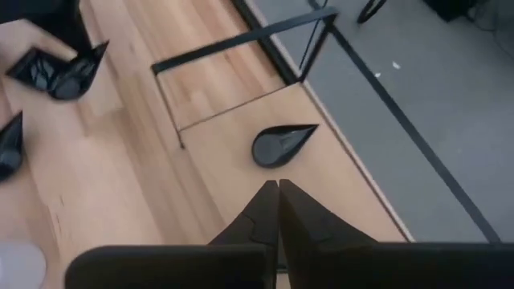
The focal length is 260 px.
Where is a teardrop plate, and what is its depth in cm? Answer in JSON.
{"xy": [281, 144], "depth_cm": 34.2}
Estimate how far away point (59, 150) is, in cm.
35.3
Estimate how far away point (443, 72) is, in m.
1.704
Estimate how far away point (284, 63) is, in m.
0.448
